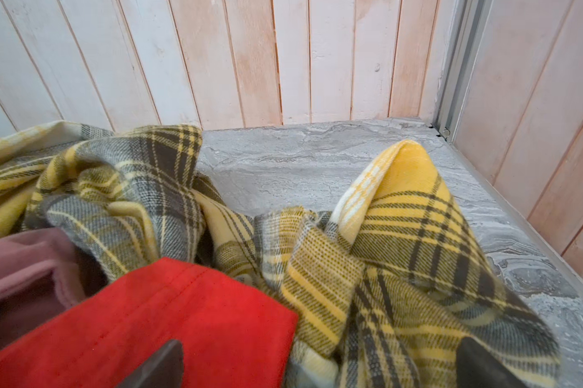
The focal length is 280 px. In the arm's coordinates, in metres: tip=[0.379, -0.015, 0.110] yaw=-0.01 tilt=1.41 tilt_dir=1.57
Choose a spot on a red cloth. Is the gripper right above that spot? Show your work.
Red cloth: pixel (145, 339)
Going straight down, the gripper lands at: (317, 379)
Gap right in the picture ~ -0.055 m
Gap up in the picture ~ 0.001 m
Picture right, in the arm's axes = (cos(yaw), sin(yaw)) = (cos(-0.01), sin(-0.01)) = (1.000, -0.010)
Picture up, in the arm's axes = (-sin(yaw), cos(yaw)) = (0.010, 1.000)
Move = gap right * picture right + gap up * picture up = -0.055 * (1.000, -0.010) + 0.001 * (0.010, 1.000) = (-0.055, 0.002) m
New position = tip + move = (0.379, -0.015) + (-0.055, 0.002) = (0.324, -0.013) m
Length of the move = sqrt((-0.055)**2 + 0.002**2) = 0.055 m
Lined up (within 0.02 m)? 0.055 >= 0.02, so no
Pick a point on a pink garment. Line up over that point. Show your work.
Pink garment: pixel (2, 279)
Going straight down, the gripper lands at: (317, 379)
Gap right in the picture ~ -0.128 m
Gap up in the picture ~ 0.028 m
Picture right, in the arm's axes = (cos(yaw), sin(yaw)) = (cos(-0.01), sin(-0.01)) = (1.000, -0.010)
Picture up, in the arm's axes = (-sin(yaw), cos(yaw)) = (0.010, 1.000)
Move = gap right * picture right + gap up * picture up = -0.128 * (1.000, -0.010) + 0.028 * (0.010, 1.000) = (-0.128, 0.029) m
New position = tip + move = (0.379, -0.015) + (-0.128, 0.029) = (0.251, 0.014) m
Length of the move = sqrt((-0.128)**2 + 0.029**2) = 0.131 m
Lined up before moving (within 0.02 m)? 0.131 >= 0.02, so no
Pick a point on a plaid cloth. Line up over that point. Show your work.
Plaid cloth: pixel (405, 252)
Going straight down, the gripper lands at: (317, 379)
Gap right in the picture ~ 0.045 m
Gap up in the picture ~ 0.049 m
Picture right, in the arm's axes = (cos(yaw), sin(yaw)) = (cos(-0.01), sin(-0.01)) = (1.000, -0.010)
Picture up, in the arm's axes = (-sin(yaw), cos(yaw)) = (0.010, 1.000)
Move = gap right * picture right + gap up * picture up = 0.045 * (1.000, -0.010) + 0.049 * (0.010, 1.000) = (0.045, 0.049) m
New position = tip + move = (0.379, -0.015) + (0.045, 0.049) = (0.424, 0.034) m
Length of the move = sqrt(0.045**2 + 0.049**2) = 0.067 m
Lined up before moving (within 0.02 m)? 0.067 >= 0.02, so no
